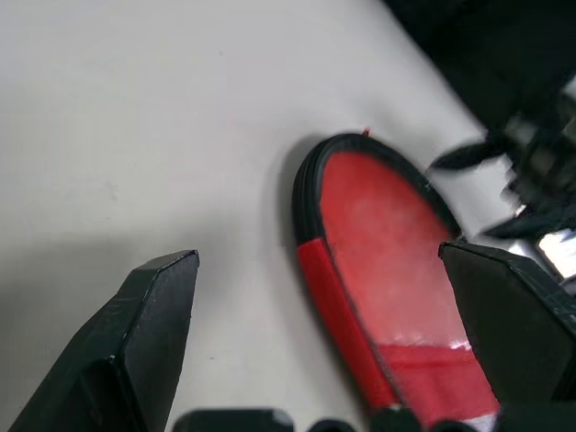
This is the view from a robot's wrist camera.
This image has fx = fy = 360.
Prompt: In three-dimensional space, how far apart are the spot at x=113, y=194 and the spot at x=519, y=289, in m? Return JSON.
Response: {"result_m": 0.129}

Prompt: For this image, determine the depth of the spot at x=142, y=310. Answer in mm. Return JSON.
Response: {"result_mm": 66}

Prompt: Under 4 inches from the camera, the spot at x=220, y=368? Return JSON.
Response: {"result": false}

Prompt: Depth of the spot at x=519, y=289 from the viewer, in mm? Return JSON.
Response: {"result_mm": 71}

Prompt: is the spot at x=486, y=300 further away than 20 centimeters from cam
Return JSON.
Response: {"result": false}

